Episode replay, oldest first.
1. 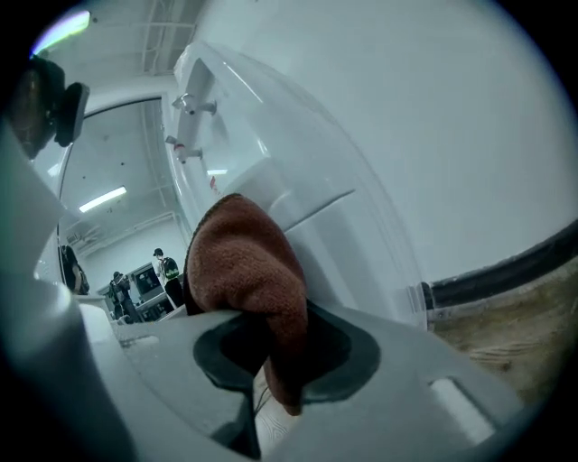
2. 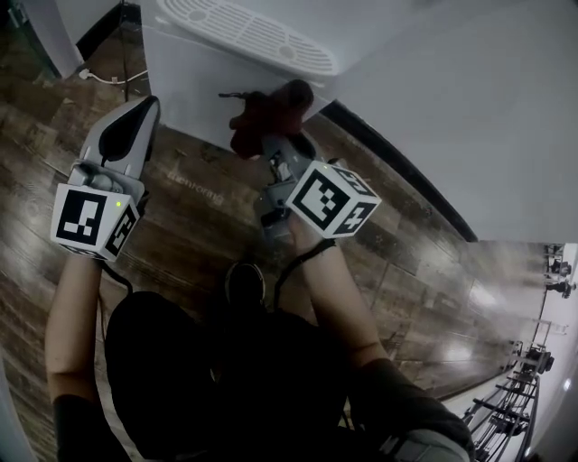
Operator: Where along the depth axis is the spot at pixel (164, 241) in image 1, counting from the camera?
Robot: 3.15 m.
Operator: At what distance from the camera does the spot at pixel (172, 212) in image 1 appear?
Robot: 3.47 m.
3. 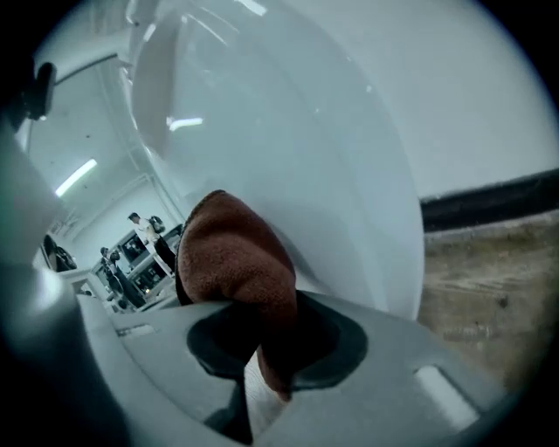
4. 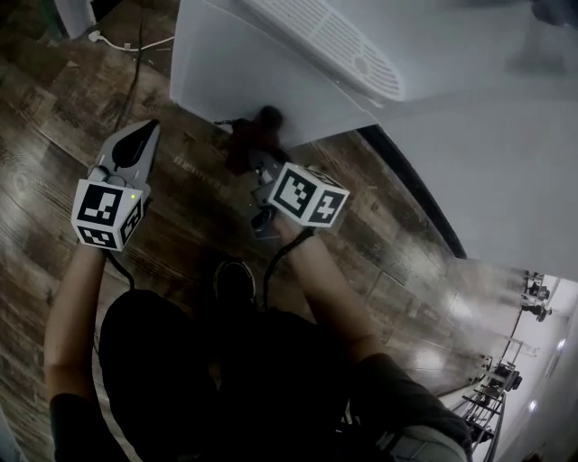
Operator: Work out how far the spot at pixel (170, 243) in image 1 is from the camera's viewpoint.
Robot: 3.26 m.
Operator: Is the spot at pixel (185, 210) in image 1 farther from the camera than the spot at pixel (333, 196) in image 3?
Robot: Yes.
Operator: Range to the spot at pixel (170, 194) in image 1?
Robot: 3.10 m.
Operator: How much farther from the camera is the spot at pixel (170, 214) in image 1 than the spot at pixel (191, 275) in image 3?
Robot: 3.38 m.
